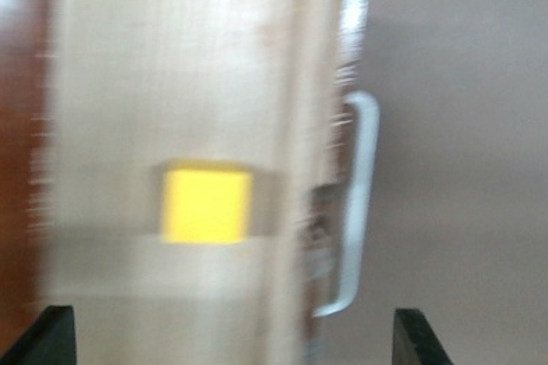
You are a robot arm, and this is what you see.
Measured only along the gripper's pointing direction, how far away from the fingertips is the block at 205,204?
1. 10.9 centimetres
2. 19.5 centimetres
2.
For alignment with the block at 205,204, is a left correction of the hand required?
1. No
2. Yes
2.
